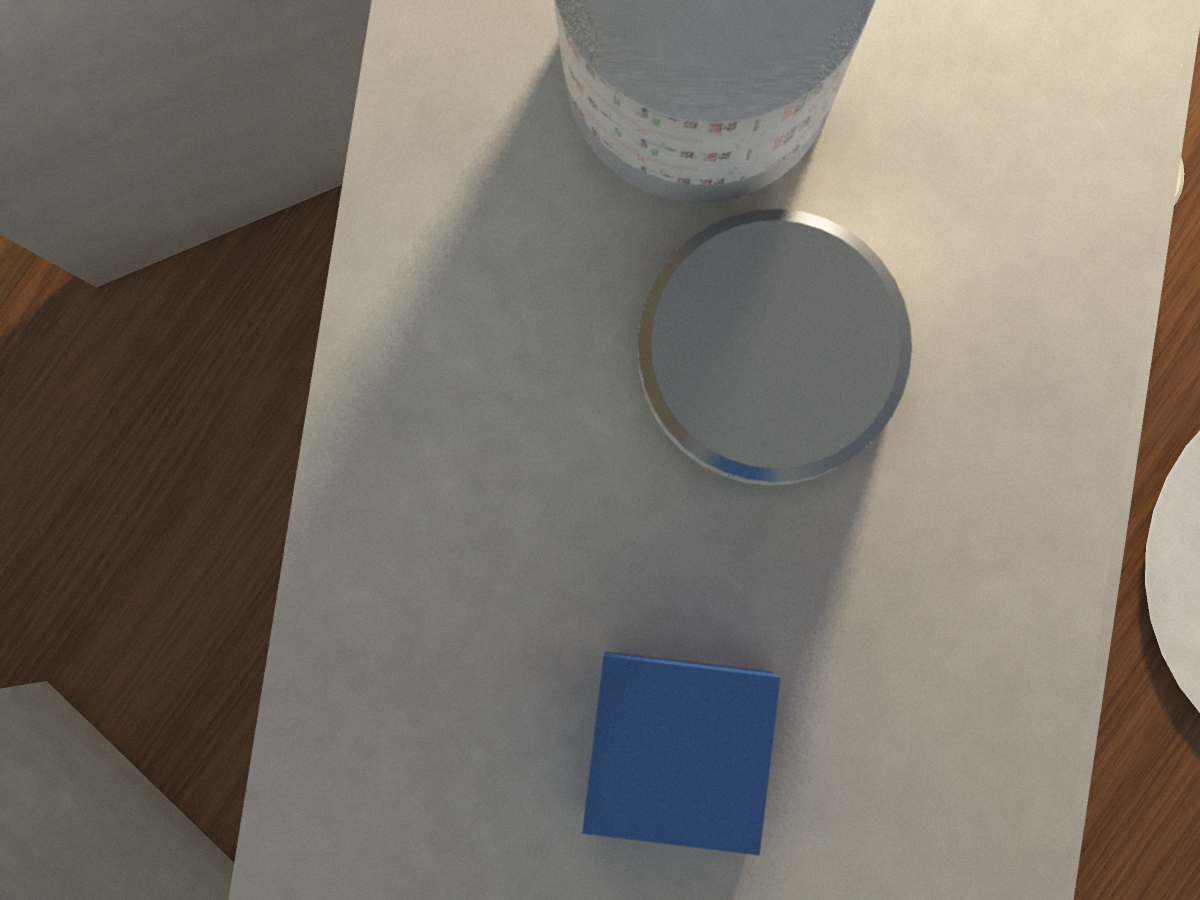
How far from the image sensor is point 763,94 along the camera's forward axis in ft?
2.27

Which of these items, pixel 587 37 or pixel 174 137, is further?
pixel 174 137

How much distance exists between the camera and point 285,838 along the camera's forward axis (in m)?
0.87

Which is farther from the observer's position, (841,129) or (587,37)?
(841,129)

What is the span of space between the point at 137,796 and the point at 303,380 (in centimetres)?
24.3

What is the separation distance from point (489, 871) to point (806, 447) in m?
0.17

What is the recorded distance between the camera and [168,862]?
4.413 ft

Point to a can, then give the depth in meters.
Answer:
(774,346), 0.840 meters

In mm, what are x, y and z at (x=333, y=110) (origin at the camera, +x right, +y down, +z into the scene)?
(-127, -162, 1296)

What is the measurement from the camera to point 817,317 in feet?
2.76

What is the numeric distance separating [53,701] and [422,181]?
65.2 centimetres

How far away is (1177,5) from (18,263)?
4.563 feet

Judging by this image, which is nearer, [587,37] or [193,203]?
[587,37]

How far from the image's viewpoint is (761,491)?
2.865 ft

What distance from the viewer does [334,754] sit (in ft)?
2.86

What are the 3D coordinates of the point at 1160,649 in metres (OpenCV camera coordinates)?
(0.299, 0.106, 1.451)

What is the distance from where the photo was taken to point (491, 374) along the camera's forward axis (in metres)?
0.88

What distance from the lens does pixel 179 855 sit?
137.8 centimetres
